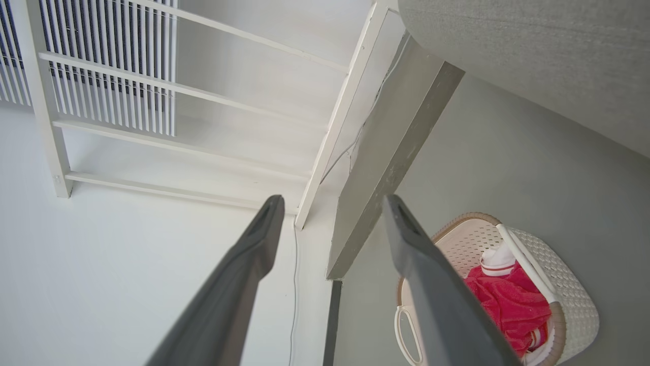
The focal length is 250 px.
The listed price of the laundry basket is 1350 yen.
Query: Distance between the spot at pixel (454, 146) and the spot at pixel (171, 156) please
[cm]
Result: 97.4
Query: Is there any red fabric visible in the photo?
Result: Yes, there is red fabric visible in the photo.
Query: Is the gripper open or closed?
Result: Open
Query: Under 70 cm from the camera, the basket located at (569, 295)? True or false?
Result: True
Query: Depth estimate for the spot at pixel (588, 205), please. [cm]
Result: 35.2
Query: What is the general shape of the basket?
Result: Rectangular with rounded corners
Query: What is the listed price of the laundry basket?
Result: The listed price of the laundry basket is 1350 yen.
